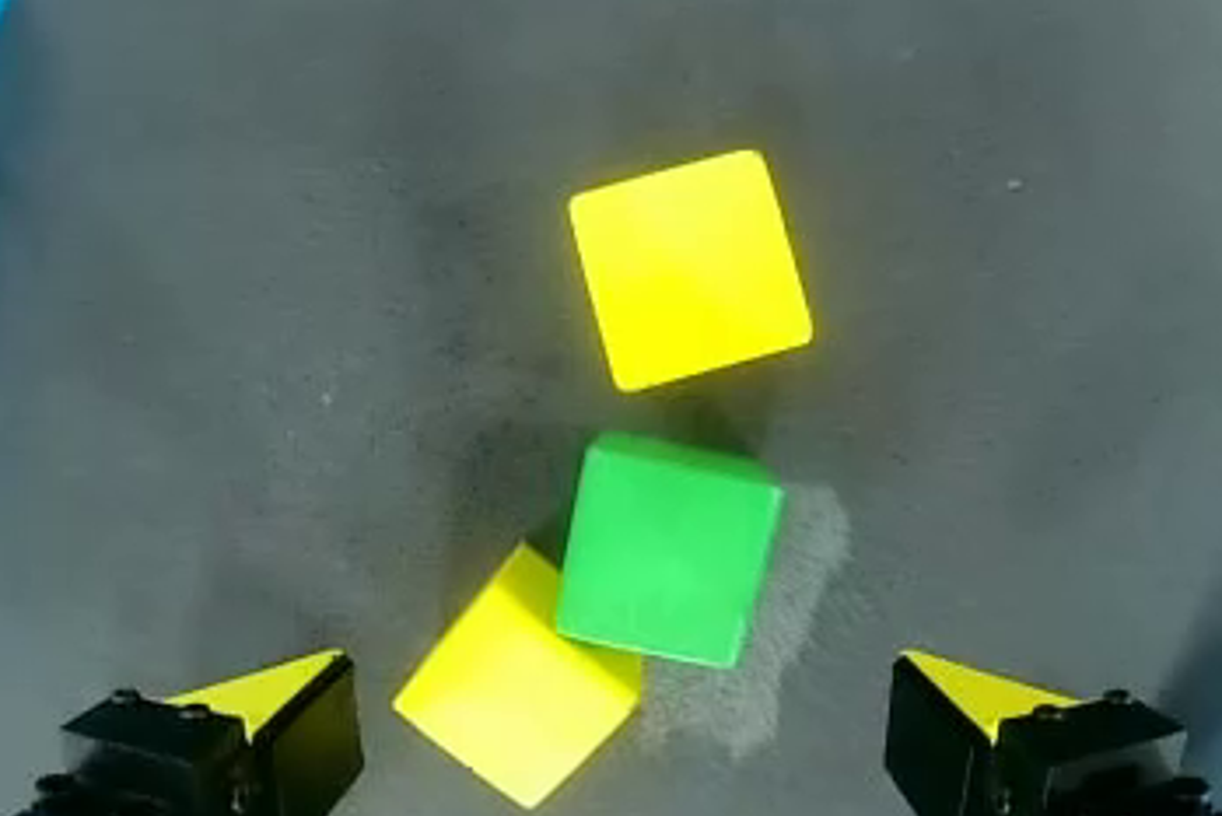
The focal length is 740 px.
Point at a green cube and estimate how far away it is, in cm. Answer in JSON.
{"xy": [670, 548], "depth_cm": 10.5}
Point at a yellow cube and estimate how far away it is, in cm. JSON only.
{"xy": [516, 681], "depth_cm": 10.6}
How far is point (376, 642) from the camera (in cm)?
13.6
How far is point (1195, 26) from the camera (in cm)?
12.0
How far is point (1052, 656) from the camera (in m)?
0.131
